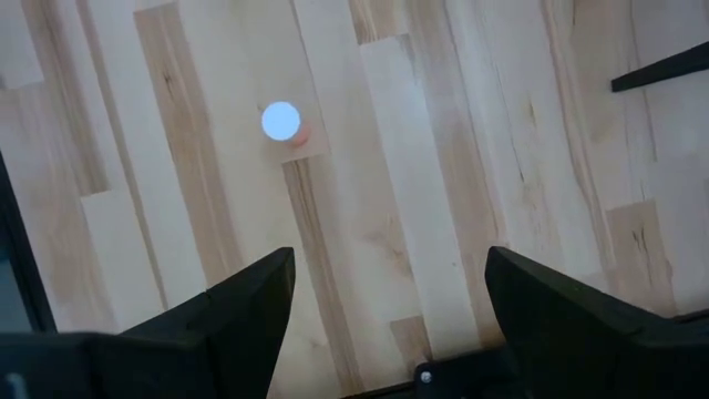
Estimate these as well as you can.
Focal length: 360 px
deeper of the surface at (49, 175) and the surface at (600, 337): The surface at (49, 175)
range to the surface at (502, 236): 0.314 m
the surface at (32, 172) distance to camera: 0.308 m
